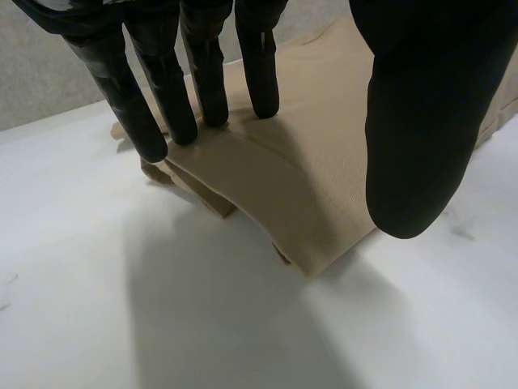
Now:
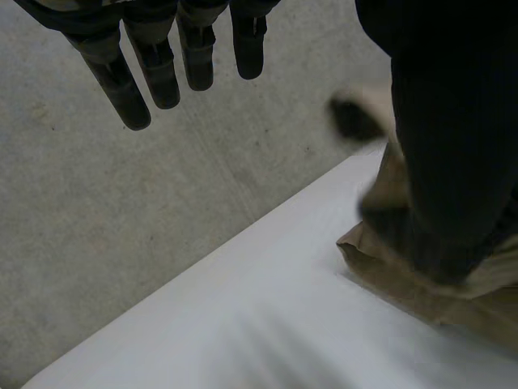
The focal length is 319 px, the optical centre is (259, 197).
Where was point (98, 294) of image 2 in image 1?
[17, 89]
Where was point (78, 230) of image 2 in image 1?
out of view
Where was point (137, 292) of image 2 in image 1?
[61, 101]
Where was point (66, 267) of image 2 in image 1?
out of view
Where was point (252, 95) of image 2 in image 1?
out of view
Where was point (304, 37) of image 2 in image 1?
out of view
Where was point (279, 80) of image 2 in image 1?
out of view
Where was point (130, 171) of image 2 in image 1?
out of view
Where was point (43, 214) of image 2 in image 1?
out of view
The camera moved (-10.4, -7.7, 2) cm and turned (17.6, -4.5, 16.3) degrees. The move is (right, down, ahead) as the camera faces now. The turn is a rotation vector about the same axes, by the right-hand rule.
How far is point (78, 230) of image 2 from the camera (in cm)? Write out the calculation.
Match in image 1: out of view, so can't triangulate
Depth ≈ 61.4 cm
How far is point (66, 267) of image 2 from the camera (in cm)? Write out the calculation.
Match in image 1: out of view, so can't triangulate
Depth ≈ 61.0 cm
